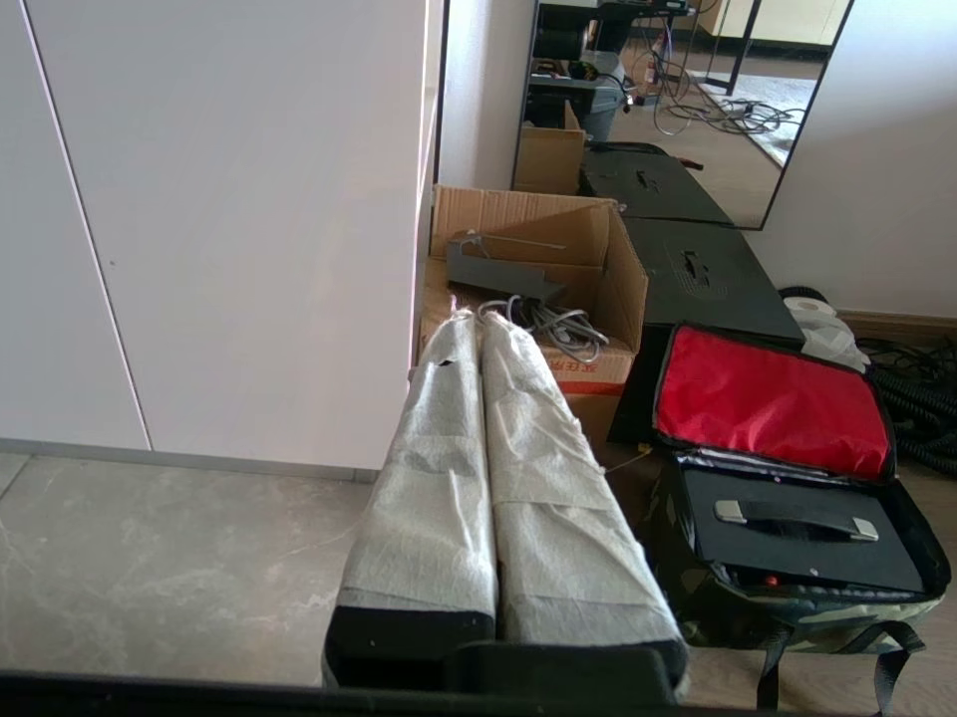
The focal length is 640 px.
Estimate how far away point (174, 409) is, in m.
0.845
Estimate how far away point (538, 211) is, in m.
1.052
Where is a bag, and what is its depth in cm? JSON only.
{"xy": [797, 559], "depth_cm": 75.8}
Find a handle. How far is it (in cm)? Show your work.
Pixel: (736, 511)
Opposite edges: (714, 507), (876, 529)
Size in pixels = √((876 − 714)² + (529 − 507)²) = 163 px
Real size ≈ 19.6 cm
Depth = focal length × real size / size in pixels = 640 × 19.6 / 163 = 77.0 cm
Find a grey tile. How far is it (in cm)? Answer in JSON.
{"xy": [151, 571], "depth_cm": 86.7}
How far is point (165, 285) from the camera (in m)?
0.722
